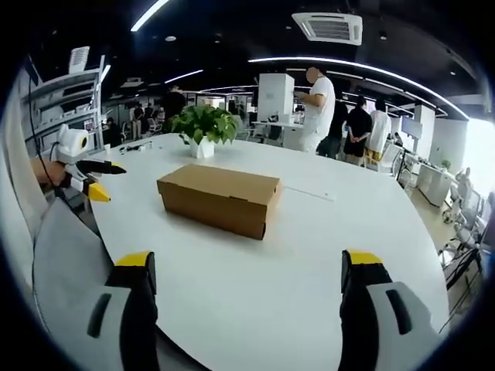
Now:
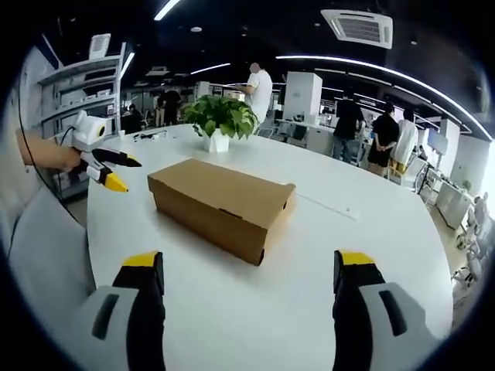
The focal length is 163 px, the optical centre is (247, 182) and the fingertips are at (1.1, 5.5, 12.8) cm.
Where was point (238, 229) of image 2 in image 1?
[244, 211]
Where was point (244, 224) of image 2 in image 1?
[248, 205]
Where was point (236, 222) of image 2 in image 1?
[242, 205]
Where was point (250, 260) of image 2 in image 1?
[255, 236]
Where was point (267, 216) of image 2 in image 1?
[265, 198]
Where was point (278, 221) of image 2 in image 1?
[272, 203]
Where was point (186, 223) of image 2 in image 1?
[196, 216]
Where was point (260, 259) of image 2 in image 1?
[262, 234]
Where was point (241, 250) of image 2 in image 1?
[247, 229]
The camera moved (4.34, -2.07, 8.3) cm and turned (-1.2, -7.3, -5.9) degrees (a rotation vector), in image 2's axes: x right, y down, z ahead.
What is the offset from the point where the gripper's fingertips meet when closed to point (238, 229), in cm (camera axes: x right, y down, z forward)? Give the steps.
Same point in image 1: (244, 211)
Lens distortion: small
Without the rotation = (244, 211) rotated by (1.2, 7.3, 5.9) degrees = (262, 208)
Disparity in x = 262 - 238 = 24 px
Pixels from centre = 262 - 247 = 15 px
Depth = (focal length × move right - pixels from centre × move ahead) / disparity = (163 × 4.34 - 15 × 8.3) / 24 = (707.42 - 124.5) / 24 = 582.92 / 24 = 24.3 cm
Right of the camera ≈ -1.4 cm
Down from the camera ≈ 7.3 cm
From the fingertips = (right, down, depth) - fingertips = (-1.4, 7.3, 24.3) - (1.1, 5.5, 12.8) = (-2.5, 1.8, 11.5) cm
Would the fingertips close on that exact spot? no
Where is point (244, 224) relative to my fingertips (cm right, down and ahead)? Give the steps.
Same point in image 1: (248, 205)
Lens distortion: small
Without the rotation = (248, 205) rotated by (1.2, 7.3, 5.9) degrees = (267, 203)
Disparity in x = 267 - 244 = 23 px
Pixels from centre = 267 - 247 = 20 px
Depth = (focal length × move right - pixels from centre × move ahead) / disparity = (163 × 4.34 - 20 × 8.3) / 23 = (707.42 - 166) / 23 = 541.42 / 23 = 23.5 cm
Right of the camera = (x - centre x) × depth / focal length = (244 - 247) × 23.5 / 163 = -0.4 cm
Down from the camera = (y - centre y) × depth / focal length = (224 - 182) × 23.5 / 163 = 6.1 cm
From the fingertips = (right, down, depth) - fingertips = (-0.4, 6.1, 23.5) - (1.1, 5.5, 12.8) = (-1.5, 0.6, 10.7) cm
Would the fingertips close on that exact spot? no
